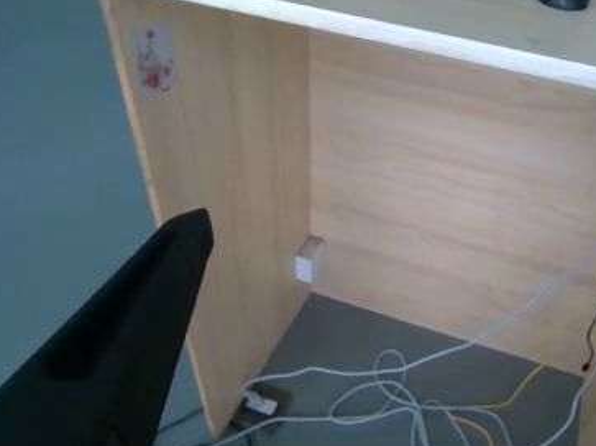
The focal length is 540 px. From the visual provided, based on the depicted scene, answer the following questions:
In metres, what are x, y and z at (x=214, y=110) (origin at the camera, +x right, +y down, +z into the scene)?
(-0.112, -0.157, 0.805)

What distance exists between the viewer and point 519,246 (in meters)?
1.053

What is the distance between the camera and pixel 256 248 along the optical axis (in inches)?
41.55

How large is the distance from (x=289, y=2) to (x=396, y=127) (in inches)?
22.07

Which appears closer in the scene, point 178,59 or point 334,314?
point 178,59

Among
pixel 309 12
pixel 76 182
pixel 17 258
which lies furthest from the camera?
pixel 76 182

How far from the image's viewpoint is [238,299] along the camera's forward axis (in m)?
1.044

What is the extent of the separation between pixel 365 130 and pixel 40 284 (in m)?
0.930

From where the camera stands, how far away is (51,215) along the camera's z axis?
1644 mm

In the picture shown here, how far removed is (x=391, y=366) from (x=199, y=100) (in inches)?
30.21

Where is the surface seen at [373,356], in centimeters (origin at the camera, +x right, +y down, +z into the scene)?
(18.3, 31.9, 125.8)

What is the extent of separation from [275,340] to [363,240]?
0.312 meters

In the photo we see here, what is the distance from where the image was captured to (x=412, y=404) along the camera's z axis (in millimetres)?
1158

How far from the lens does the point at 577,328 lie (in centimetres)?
110.9

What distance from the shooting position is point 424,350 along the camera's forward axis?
1256mm

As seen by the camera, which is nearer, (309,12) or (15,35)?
(309,12)

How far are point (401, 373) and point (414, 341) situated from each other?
0.310 feet

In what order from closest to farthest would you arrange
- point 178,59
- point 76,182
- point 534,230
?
1. point 178,59
2. point 534,230
3. point 76,182

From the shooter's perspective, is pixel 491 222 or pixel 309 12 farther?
pixel 491 222

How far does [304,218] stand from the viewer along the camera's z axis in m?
1.220

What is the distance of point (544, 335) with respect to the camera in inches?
45.82

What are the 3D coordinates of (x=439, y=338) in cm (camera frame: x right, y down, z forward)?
(34.7, 28.4, 127.2)

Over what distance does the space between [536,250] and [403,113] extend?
388mm
